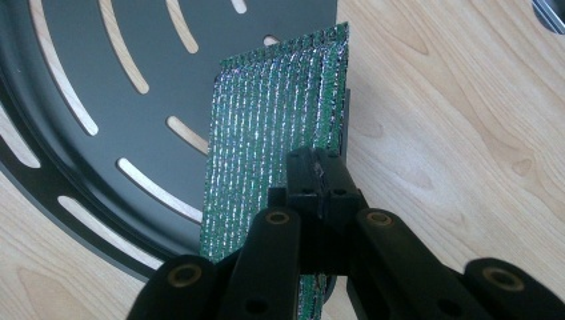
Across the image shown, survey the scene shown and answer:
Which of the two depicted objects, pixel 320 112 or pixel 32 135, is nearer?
pixel 320 112

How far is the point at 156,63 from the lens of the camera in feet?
0.60

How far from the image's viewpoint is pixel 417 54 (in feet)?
0.65

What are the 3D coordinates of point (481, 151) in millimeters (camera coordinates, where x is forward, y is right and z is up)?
(202, 140, 6)

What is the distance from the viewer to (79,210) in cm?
16.1

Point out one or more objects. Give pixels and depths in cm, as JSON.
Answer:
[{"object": "sheet", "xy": [272, 120], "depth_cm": 14.9}, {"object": "tray", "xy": [100, 87], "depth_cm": 18.0}]

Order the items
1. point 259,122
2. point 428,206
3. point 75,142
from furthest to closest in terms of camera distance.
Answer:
1. point 428,206
2. point 75,142
3. point 259,122

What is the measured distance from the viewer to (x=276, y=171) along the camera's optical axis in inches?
5.64

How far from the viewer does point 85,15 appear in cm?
17.9

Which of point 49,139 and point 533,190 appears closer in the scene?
point 49,139

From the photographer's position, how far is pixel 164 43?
0.600ft

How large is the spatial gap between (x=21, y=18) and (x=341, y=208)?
0.22 meters

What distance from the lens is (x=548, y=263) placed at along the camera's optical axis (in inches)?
8.10

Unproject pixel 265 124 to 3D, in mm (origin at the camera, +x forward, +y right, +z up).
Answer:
(153, -8, 18)

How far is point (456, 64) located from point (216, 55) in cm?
16.4

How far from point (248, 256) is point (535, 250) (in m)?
0.24

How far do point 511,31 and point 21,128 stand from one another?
326 mm

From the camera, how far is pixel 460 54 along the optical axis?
0.20 meters
